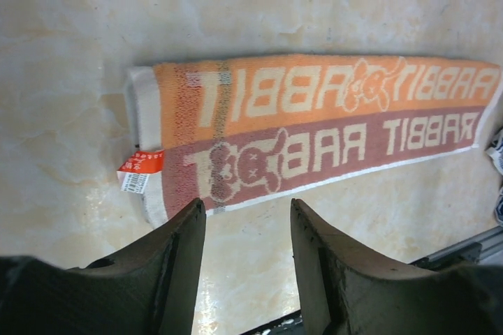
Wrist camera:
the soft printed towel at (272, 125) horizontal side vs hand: right
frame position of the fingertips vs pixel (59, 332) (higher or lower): higher
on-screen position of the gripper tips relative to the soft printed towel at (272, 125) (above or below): below
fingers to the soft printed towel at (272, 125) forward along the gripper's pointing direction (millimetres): 122
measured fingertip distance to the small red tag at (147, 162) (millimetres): 90
